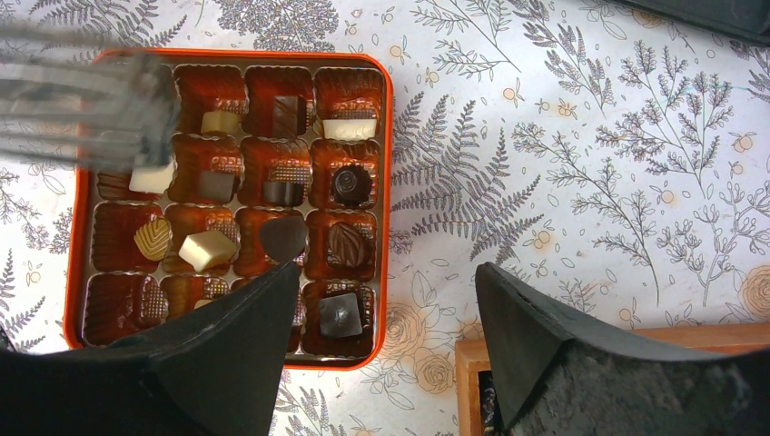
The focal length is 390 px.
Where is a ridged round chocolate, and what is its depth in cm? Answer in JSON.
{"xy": [351, 179], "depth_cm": 26.4}
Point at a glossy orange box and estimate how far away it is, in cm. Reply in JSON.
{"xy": [129, 291], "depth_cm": 25.4}
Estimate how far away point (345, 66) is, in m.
0.23
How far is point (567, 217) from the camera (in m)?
0.28
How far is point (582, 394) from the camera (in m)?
0.07
